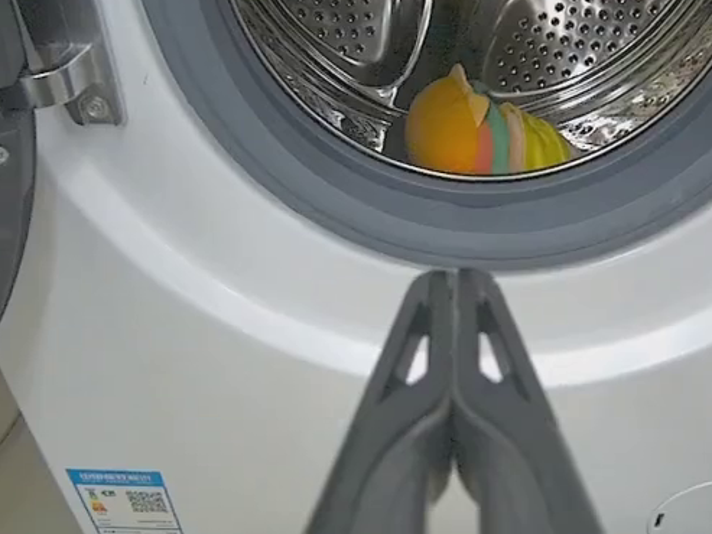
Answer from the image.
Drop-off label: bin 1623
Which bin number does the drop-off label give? The drop-off label gives bin 1623.
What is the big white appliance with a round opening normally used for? Washing clothes
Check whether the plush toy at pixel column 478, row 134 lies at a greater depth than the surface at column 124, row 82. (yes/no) yes
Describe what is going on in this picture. A gray two-fingered gripper points toward the front of a white front-loading machine with its door open. Inside the perforated metal drum sits a soft-looking, colorful item in orange, yellow, green and pink. A blue and white label with a QR code is stuck on the lower left of the machine.
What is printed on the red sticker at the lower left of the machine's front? The sticker is blue and white, not red.
